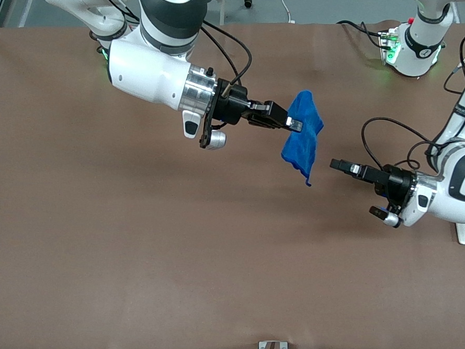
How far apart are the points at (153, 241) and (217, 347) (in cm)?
37.4
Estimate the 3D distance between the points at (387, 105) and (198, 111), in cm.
85.8
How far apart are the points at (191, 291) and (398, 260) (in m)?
0.638
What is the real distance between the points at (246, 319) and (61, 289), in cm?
57.1
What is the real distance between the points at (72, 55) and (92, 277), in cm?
87.7
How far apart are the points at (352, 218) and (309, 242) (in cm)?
15.9
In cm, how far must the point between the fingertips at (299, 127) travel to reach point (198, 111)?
20.7
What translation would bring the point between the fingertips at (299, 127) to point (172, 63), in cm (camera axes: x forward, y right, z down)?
-11.8, -22.6, -9.0
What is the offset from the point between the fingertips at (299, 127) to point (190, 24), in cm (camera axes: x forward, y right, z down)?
-16.1, -18.5, -13.5
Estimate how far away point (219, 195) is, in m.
1.139
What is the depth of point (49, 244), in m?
1.089
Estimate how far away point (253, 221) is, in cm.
110.2
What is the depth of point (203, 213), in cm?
111.9
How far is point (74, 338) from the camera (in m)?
0.992
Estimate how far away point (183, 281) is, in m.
1.044
